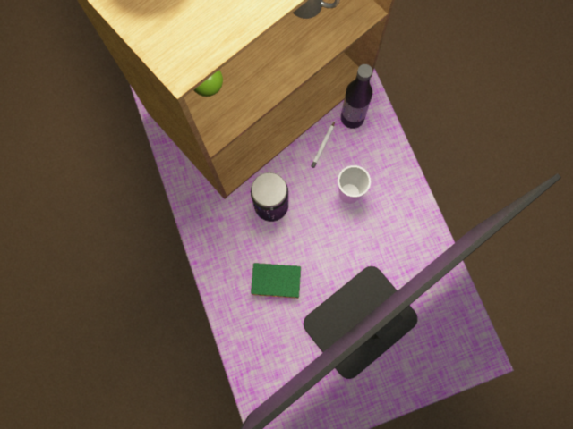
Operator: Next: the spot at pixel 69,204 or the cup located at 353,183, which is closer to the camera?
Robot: the cup located at 353,183
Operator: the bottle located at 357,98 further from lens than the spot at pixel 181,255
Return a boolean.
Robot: false
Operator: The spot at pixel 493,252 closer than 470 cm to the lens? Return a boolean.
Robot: true
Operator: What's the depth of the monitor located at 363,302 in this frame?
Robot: approx. 119 cm
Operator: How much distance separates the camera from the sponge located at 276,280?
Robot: approx. 119 cm
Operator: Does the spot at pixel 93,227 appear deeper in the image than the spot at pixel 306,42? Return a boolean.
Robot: true
